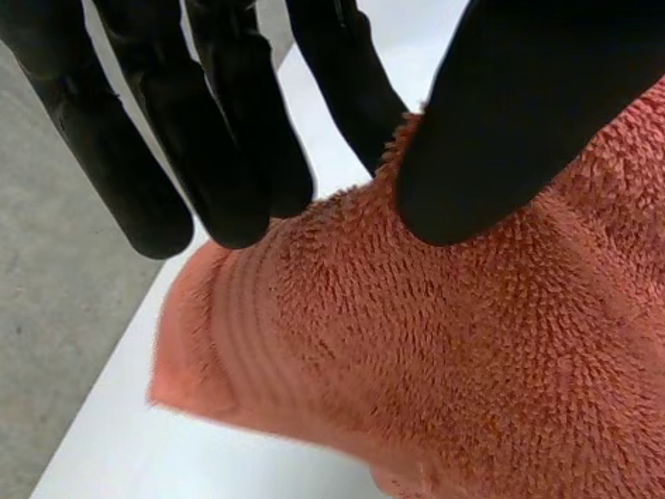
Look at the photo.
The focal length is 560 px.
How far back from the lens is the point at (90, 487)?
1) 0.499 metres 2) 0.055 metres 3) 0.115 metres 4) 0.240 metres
1
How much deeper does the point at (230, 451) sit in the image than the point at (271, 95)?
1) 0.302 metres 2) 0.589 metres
1
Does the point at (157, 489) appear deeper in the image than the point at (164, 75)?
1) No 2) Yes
2
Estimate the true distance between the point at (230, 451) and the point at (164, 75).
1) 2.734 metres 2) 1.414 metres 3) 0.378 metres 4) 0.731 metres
3
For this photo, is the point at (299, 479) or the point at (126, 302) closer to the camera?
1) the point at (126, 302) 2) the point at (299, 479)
2
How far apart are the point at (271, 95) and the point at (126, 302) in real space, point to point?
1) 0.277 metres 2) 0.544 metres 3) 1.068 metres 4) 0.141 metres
2
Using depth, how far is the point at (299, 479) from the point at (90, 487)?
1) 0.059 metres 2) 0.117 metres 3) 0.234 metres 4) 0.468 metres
3
